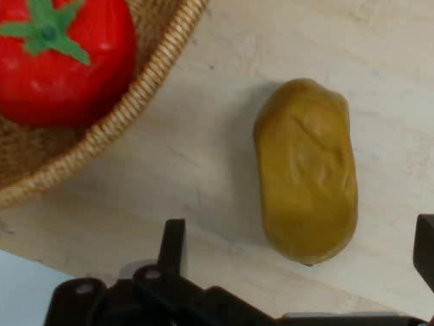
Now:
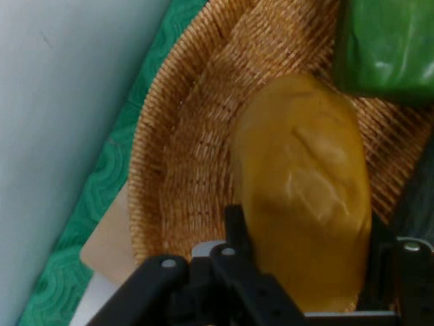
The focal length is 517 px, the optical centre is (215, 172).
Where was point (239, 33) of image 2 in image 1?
out of view
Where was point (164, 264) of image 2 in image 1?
on the gripper
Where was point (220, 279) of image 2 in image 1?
on the gripper
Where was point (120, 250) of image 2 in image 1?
out of view
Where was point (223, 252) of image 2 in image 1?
on the gripper
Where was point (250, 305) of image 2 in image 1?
on the gripper
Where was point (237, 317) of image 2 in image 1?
on the gripper
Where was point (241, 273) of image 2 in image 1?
on the gripper
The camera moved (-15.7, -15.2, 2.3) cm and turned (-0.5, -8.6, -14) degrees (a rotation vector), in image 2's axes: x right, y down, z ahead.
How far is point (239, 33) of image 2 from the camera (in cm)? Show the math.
Same point in image 1: out of view, so can't triangulate
Depth by eye ≈ 28.9 cm
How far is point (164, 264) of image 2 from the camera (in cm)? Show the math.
Same point in image 1: it moves with the camera, so can't triangulate
Depth by eye ≈ 14.6 cm
